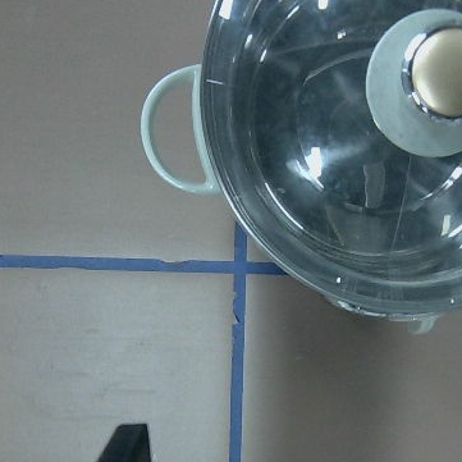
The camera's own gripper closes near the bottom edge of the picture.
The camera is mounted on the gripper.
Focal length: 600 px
Figure out the distance from the fingertips to the lid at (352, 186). Report lengths in m. Leave out the unit.
0.303

